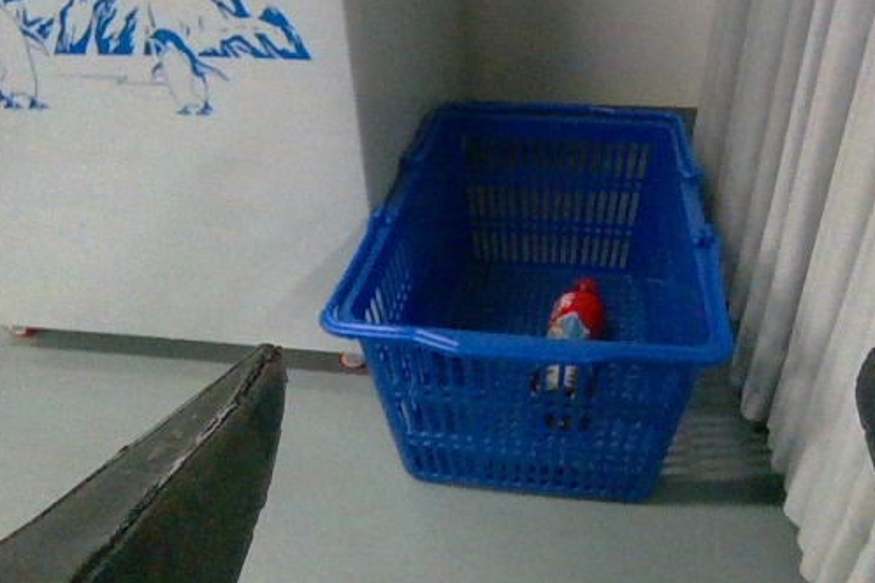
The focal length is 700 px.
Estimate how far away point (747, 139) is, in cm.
79.3
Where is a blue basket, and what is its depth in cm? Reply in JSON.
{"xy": [517, 199], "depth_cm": 96.8}
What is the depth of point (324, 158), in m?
0.691
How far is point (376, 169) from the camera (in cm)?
72.8
